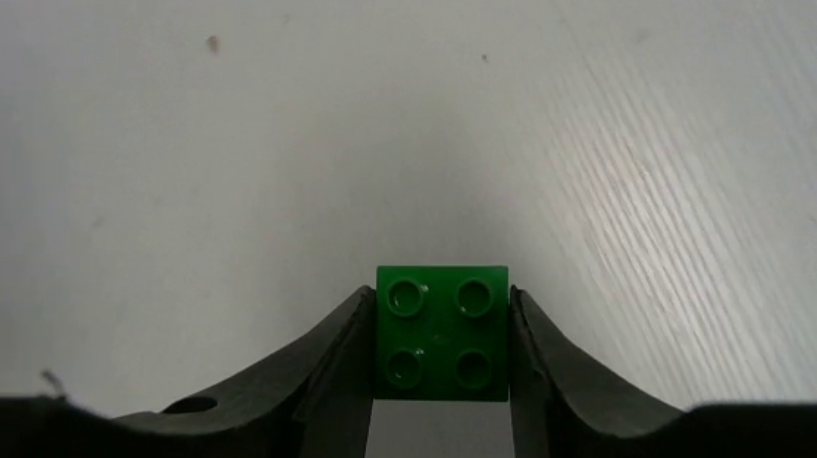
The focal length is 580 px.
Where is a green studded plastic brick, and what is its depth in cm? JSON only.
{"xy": [441, 314], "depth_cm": 13.4}
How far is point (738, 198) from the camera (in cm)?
18.5
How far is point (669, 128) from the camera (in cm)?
19.0
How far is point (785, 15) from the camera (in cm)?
18.6
